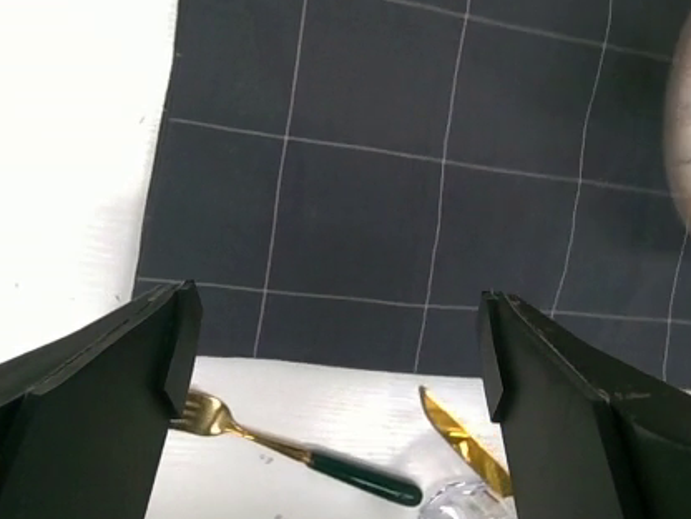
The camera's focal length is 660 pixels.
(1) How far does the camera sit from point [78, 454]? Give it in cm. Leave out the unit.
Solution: 9.9
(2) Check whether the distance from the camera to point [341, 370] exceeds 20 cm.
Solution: yes
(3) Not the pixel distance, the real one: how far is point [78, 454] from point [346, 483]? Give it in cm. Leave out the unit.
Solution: 33.3
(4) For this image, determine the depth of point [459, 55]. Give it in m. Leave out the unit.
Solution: 0.384
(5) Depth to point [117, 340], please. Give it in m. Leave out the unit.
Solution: 0.112
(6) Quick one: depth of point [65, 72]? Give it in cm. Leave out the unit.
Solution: 33.2
